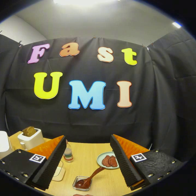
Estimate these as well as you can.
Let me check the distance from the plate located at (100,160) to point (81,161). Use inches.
Roughly 5.1 in.
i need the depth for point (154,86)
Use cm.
Estimated at 88.6 cm.
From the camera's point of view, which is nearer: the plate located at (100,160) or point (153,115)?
It's the plate located at (100,160).
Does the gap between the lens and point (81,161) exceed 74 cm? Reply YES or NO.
NO
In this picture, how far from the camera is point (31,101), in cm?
72.2 cm or so.
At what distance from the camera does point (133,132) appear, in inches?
Maybe 32.7 in.
